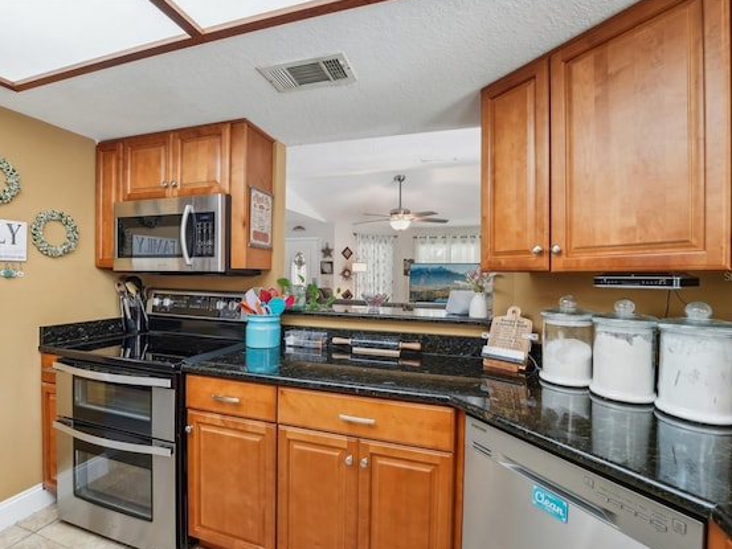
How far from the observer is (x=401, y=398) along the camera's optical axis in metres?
1.33

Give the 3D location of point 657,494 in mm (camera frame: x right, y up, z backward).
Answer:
(593, -449, -788)

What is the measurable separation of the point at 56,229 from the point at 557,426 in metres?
2.56

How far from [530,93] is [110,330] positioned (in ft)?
8.64

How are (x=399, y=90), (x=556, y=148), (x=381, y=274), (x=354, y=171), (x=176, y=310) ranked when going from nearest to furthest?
(x=556, y=148) < (x=399, y=90) < (x=176, y=310) < (x=354, y=171) < (x=381, y=274)

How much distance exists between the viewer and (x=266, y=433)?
1.47 metres

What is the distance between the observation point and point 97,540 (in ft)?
5.56

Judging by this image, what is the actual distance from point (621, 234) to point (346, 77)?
3.79ft

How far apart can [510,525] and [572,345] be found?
2.15 ft

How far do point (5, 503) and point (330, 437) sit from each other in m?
1.76

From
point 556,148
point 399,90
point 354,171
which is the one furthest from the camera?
point 354,171

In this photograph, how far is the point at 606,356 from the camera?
4.22 feet

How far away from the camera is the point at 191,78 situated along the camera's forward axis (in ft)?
4.98

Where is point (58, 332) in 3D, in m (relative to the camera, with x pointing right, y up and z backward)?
(-1.73, -0.33, -2.00)

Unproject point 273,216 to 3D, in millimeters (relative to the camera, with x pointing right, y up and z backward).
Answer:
(-574, 358, -2259)

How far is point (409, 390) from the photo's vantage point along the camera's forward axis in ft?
4.36

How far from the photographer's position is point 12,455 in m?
1.80

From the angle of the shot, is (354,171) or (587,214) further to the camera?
(354,171)

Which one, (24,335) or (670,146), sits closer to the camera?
(670,146)

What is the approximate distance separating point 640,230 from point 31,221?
2679 millimetres

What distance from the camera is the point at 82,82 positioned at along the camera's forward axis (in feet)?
5.04

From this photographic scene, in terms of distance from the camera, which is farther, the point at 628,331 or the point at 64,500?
the point at 64,500

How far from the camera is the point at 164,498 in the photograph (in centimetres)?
155
